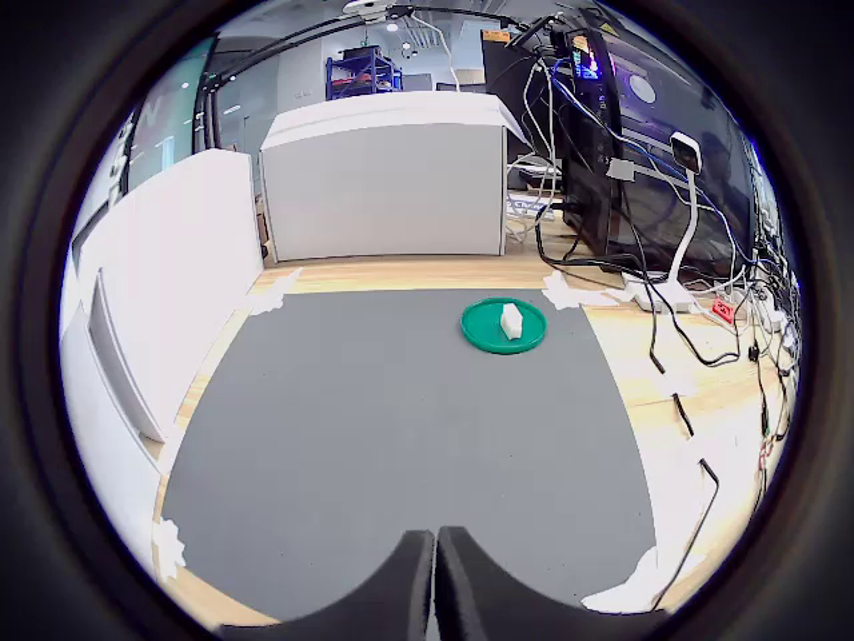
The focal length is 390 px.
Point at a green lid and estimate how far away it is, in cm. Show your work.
Location: (482, 319)
Edges: (462, 325), (546, 325)
Apparent span = 546 − 462 = 84 px
Physical span ≈ 8.6 cm
Distance = focal length × physical span / apparent span = 390 × 8.6 / 84 = 39.9 cm
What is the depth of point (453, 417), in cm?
28.6
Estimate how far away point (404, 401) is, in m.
0.301
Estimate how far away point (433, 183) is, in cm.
45.4
